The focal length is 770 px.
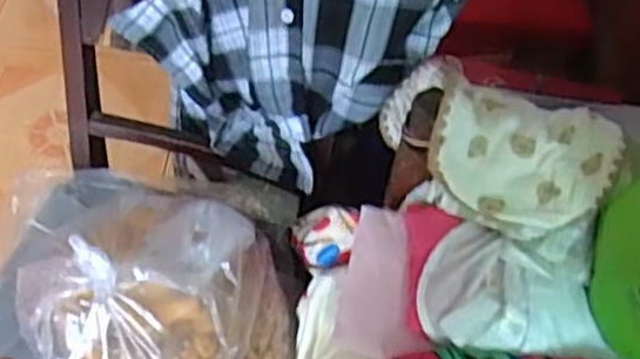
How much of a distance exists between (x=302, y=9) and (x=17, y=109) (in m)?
1.033

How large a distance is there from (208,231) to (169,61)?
0.213 metres

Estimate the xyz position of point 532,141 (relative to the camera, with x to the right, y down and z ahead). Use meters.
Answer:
(0.192, -0.035, 0.730)

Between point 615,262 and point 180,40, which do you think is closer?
point 615,262

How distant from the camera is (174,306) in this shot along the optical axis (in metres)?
0.776

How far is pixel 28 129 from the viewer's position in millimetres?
1590

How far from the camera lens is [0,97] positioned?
5.315 feet

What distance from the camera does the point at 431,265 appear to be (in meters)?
0.752

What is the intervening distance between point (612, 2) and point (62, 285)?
128.2cm

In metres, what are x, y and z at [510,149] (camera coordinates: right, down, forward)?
(0.174, -0.028, 0.739)

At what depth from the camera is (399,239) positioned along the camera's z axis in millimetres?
781

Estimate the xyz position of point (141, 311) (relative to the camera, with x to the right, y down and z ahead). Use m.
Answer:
(-0.181, 0.133, 0.767)

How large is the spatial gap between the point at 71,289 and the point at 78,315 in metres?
0.028

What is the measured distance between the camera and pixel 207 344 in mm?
781

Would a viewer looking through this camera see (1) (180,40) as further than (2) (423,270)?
Yes

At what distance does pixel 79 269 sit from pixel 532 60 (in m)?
1.379

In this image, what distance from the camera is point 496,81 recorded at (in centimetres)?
140.4

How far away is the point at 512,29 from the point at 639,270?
1169mm

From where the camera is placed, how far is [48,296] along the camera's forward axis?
781mm

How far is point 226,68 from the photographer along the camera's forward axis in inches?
34.46
